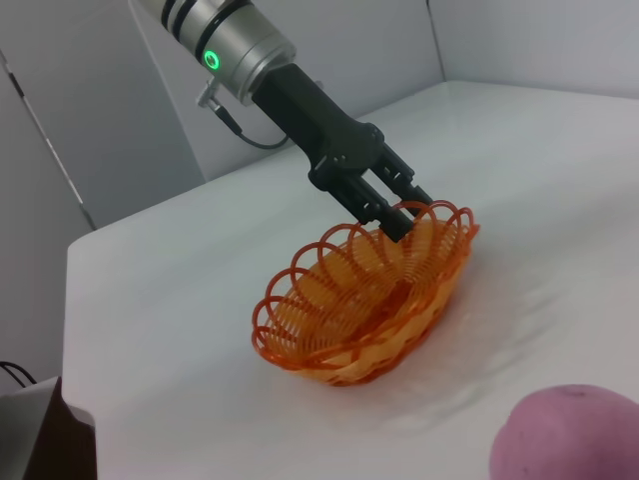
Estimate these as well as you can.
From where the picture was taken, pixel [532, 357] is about 323 millimetres away.
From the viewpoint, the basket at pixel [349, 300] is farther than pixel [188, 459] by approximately 75 millimetres.
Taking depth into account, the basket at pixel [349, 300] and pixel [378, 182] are 243 millimetres apart.
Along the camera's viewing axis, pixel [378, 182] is 633 millimetres out.
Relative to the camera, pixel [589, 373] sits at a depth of 300 millimetres.
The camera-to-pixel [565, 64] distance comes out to 681 millimetres.
